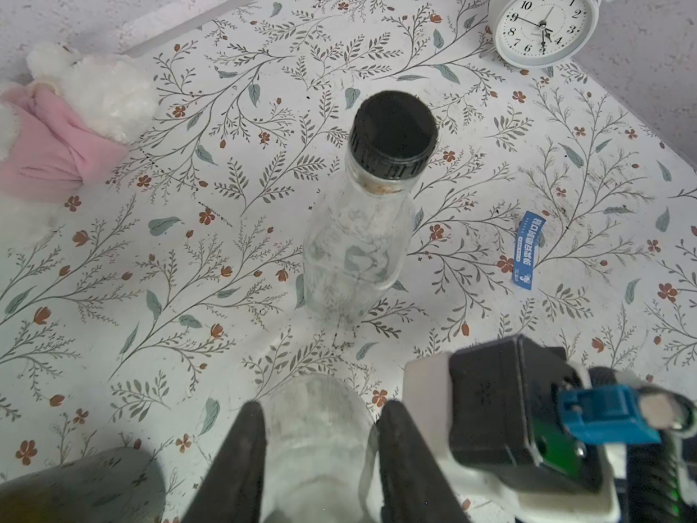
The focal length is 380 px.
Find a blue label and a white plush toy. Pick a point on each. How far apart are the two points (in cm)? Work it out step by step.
Blue label: at (532, 221), depth ≈ 39.6 cm
White plush toy: at (1, 153), depth ≈ 28.2 cm
Difference in the image plane ≈ 46.2 cm
Depth difference = 39.6 - 28.2 = 11.4 cm
Total distance = √(difference in the image plane² + depth difference²) = √(46.2² + 11.4²) = 47.6 cm
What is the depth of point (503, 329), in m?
0.354
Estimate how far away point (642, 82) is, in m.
0.491
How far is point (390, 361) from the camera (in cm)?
34.1
